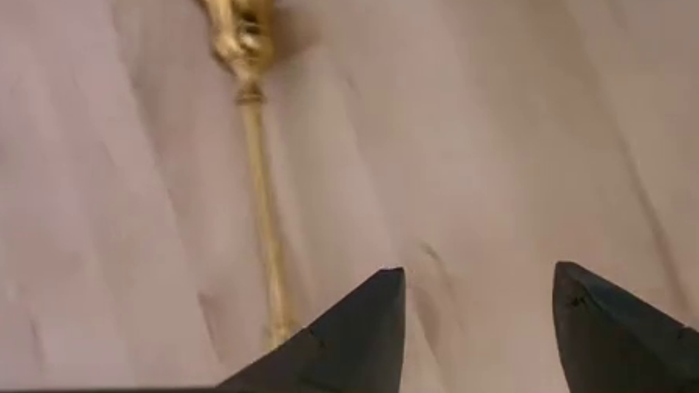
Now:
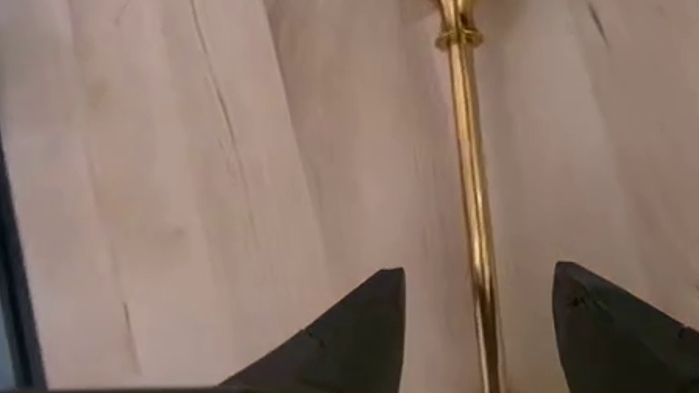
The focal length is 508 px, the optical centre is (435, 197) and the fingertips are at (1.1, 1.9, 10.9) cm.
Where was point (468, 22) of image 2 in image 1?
[257, 89]
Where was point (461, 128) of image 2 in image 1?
[251, 162]
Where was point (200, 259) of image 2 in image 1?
[95, 277]
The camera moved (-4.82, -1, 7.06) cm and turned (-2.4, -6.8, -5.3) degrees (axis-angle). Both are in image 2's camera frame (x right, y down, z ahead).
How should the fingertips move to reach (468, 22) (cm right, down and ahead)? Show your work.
Same point in image 1: (257, 89)
Lens distortion: small
Without the rotation = (257, 89) rotated by (2.4, 6.8, 5.3) degrees = (332, 57)
Shift in x = 332 - 468 = -136 px
Pixels from centre = 332 - 435 = -103 px
Depth = (focal length * move right - pixels from centre * move ahead) / shift = (508 * (-4.82) - (-103) * 7.06) / (-136) = (-2448.56 - (-727.18)) / (-136) = -1721.38 / (-136) = 12.7 cm
Right of the camera = (x - centre x) * depth / focal length = (468 - 435) * 12.7 / 508 = 0.8 cm
Down from the camera = (y - centre y) * depth / focal length = (22 - 197) * 12.7 / 508 = -4.4 cm
From the fingertips = (right, down, depth) - fingertips = (0.8, -4.4, 12.7) - (1.1, 1.9, 10.9) = (-0.3, -6.3, 1.8) cm
Between the fingers? no
